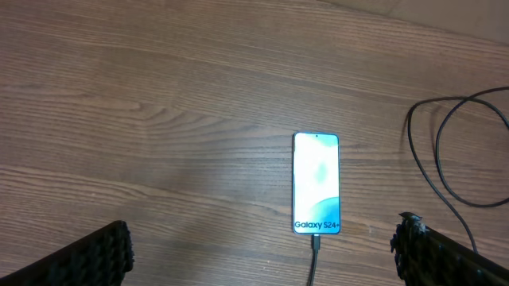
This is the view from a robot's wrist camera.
Operator: Work out how far left or right the phone is from the claw. I need it in cm. Number only. Count right as positive.
Robot: 9.5
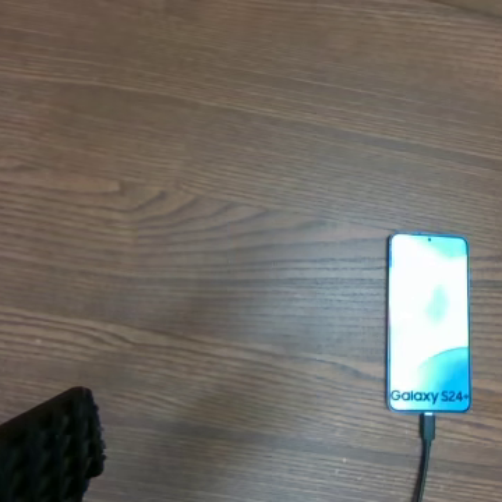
Operator: Work out how far left or right the phone is from the claw. I need it in cm. Number only. Positive means right.
Robot: 9.9
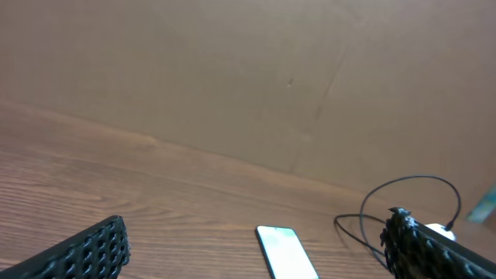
Operator: Work out how far left or right the phone is from the claw. I need it in cm. Number only. Positive means right.
Robot: 6.2
